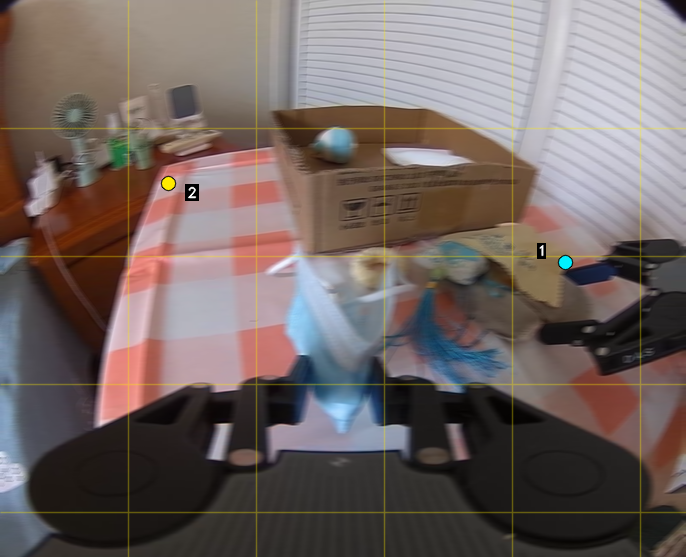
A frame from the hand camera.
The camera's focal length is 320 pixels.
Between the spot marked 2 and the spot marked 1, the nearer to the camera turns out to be the spot marked 1.
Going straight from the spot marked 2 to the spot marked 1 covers 46.8 cm.
